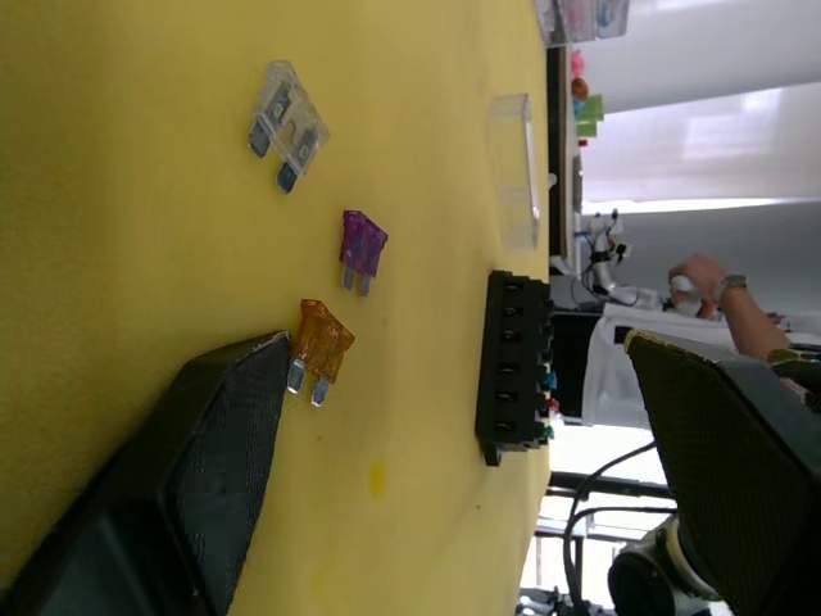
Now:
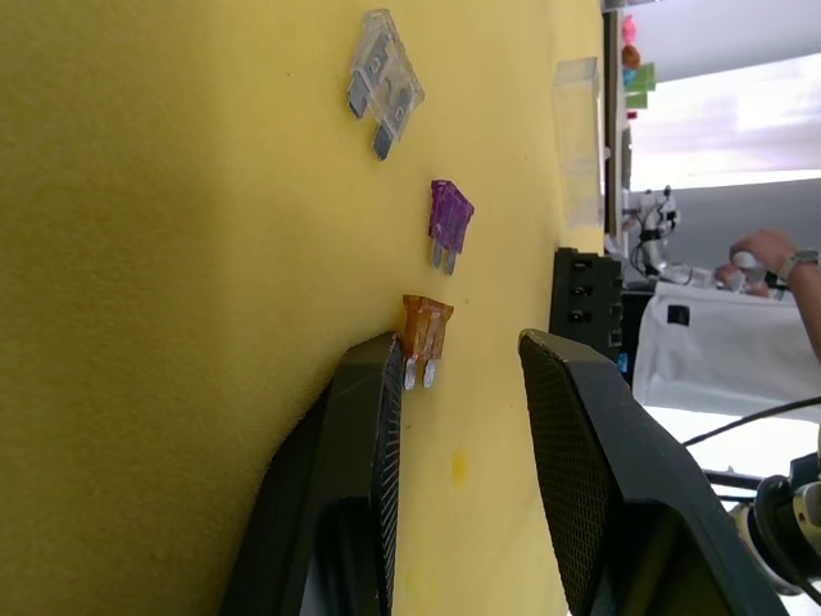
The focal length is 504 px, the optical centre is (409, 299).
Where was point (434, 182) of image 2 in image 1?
[345, 212]
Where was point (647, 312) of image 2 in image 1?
[595, 333]
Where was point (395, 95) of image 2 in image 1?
[300, 136]
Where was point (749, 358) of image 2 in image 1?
hidden
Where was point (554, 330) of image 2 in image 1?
[489, 349]
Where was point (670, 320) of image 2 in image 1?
[617, 339]
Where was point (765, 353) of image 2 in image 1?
hidden
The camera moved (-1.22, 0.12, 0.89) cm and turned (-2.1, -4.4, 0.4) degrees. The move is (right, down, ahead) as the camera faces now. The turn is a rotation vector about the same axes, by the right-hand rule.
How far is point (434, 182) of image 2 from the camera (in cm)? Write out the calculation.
Match in image 1: (345, 212)
Lens distortion: small
Corrected for the turn = (345, 212) rotated by (2.1, 4.4, -0.4) degrees = (383, 194)
Parallax in x = 383 - 434 = -51 px
Pixels from centre = 383 - 409 = -26 px
Depth = (focal length · move right - pixels from centre · move ahead) / parallax = (504 · (-1.22) - (-26) · 0.89) / (-51) = (-614.88 - (-23.14)) / (-51) = -591.74 / (-51) = 11.6 cm
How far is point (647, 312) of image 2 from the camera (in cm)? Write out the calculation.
Match in image 1: (595, 333)
Lens distortion: small
Corrected for the turn = (595, 333) rotated by (2.1, 4.4, -0.4) degrees = (640, 314)
Parallax in x = 640 - 647 = -7 px, too small to triangulate
Depth by eye ≈ 109.1 cm
